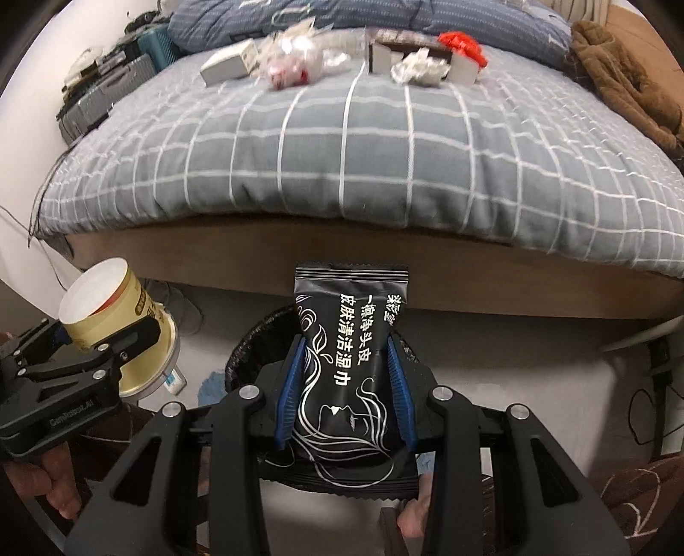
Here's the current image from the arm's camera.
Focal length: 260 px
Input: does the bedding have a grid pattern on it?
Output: yes, it does
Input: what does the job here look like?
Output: putting trash in a bin
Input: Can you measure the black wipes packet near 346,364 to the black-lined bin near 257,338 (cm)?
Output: Approximately 30.6 cm.
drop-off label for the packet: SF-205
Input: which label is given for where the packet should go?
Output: SF-205
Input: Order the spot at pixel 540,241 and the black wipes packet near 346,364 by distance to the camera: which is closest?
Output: The black wipes packet near 346,364 is closer.
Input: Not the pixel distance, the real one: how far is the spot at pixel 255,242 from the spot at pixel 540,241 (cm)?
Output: Best guess: 29.0 cm.
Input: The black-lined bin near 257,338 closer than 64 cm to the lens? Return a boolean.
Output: true
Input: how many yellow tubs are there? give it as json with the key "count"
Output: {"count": 1}
